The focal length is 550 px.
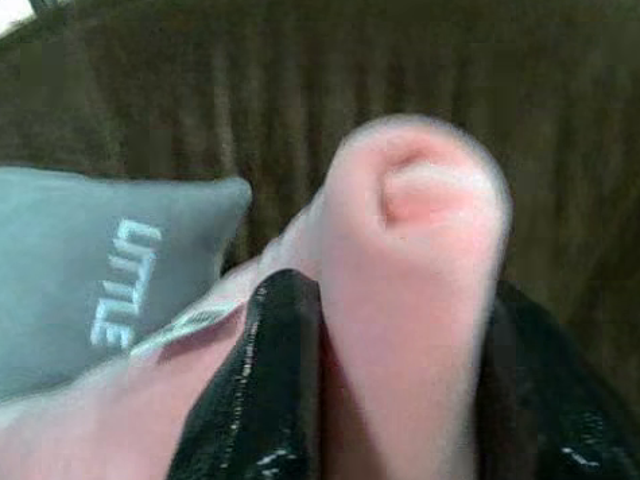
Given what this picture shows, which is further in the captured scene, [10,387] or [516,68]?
[516,68]

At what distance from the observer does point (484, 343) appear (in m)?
0.074

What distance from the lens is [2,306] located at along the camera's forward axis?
0.978ft

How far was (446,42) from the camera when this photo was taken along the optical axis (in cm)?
38.3

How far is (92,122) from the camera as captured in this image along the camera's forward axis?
1.474 feet

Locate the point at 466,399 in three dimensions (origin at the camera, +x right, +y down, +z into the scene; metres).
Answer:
(0.020, 0.021, 0.072)

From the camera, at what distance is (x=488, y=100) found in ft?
1.226

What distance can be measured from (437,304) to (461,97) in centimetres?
33.9

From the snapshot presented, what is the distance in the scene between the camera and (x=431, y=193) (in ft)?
0.252

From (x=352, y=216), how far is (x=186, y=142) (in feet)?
1.275

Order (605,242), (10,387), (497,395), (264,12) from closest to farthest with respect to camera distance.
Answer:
1. (497,395)
2. (10,387)
3. (605,242)
4. (264,12)

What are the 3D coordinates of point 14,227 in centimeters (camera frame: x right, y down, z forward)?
(-17.1, -0.7, 31.3)

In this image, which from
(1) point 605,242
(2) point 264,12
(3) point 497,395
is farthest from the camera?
(2) point 264,12

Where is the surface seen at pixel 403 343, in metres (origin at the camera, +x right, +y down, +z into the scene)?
(0.011, 0.013, 0.071)

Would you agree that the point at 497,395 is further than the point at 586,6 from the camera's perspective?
No

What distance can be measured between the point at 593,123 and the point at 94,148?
1.232 ft

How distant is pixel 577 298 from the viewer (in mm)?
365

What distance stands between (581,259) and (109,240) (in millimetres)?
298

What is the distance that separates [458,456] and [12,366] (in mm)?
287

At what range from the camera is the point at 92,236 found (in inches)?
12.44

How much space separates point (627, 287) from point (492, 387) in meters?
0.323

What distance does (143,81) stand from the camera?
1.452 ft

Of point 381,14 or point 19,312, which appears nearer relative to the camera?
point 19,312
